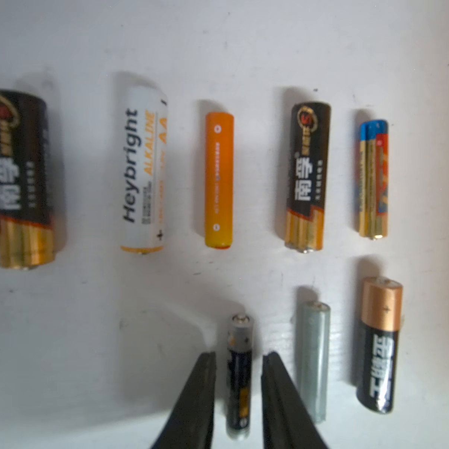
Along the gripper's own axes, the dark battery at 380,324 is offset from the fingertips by five centimetres right, one centimetre up and one centimetre forward.
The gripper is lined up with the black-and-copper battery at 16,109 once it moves six centimetres left and eight centimetres up.
